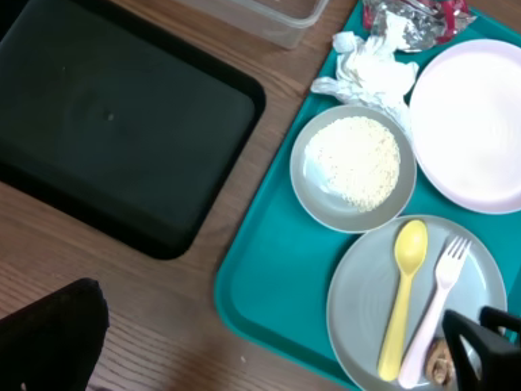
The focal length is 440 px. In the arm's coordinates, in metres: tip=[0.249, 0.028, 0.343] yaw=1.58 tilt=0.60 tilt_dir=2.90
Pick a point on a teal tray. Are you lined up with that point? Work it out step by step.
Teal tray: pixel (284, 253)
Where the gripper would land if lowered vertically: (255, 223)
Offset right in the picture ≈ 0.030 m
Offset up in the picture ≈ -0.029 m
Picture right, in the arm's axes = (cos(yaw), sin(yaw)) = (cos(1.58), sin(1.58)) = (-0.009, 1.000)
Picture up, in the arm's axes = (-sin(yaw), cos(yaw)) = (-1.000, -0.009)
Move = offset right · picture right + offset up · picture up = 0.030 · (-0.009, 1.000) + (-0.029) · (-1.000, -0.009) = (0.029, 0.030) m
Goal = tip + move = (0.249, 0.028) + (0.029, 0.030) = (0.278, 0.058) m
Distance to move = √(0.029² + 0.030²) = 0.042 m
Lined up (within 0.02 m)? 0.042 ≥ 0.02, so no
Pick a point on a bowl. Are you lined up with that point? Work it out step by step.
Bowl: pixel (333, 213)
Where the gripper would land if lowered vertically: (255, 223)
Offset right in the picture ≈ 0.076 m
Offset up in the picture ≈ 0.011 m
Picture right, in the arm's axes = (cos(yaw), sin(yaw)) = (cos(1.58), sin(1.58)) = (-0.009, 1.000)
Picture up, in the arm's axes = (-sin(yaw), cos(yaw)) = (-1.000, -0.009)
Move = offset right · picture right + offset up · picture up = 0.076 · (-0.009, 1.000) + 0.011 · (-1.000, -0.009) = (-0.012, 0.076) m
Goal = tip + move = (0.249, 0.028) + (-0.012, 0.076) = (0.237, 0.104) m
Distance to move = √((-0.012)² + 0.076²) = 0.077 m
Lined up (within 0.02 m)? 0.077 ≥ 0.02, so no
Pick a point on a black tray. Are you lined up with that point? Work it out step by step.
Black tray: pixel (68, 99)
Where the gripper would land if lowered vertically: (255, 223)
Offset right in the picture ≈ -0.184 m
Offset up in the picture ≈ 0.119 m
Picture right, in the arm's axes = (cos(yaw), sin(yaw)) = (cos(1.58), sin(1.58)) = (-0.009, 1.000)
Picture up, in the arm's axes = (-sin(yaw), cos(yaw)) = (-1.000, -0.009)
Move = offset right · picture right + offset up · picture up = -0.184 · (-0.009, 1.000) + 0.119 · (-1.000, -0.009) = (-0.117, -0.185) m
Goal = tip + move = (0.249, 0.028) + (-0.117, -0.185) = (0.132, -0.157) m
Distance to move = √((-0.117)² + (-0.185)²) = 0.219 m
Lined up (within 0.02 m)? 0.219 ≥ 0.02, so no
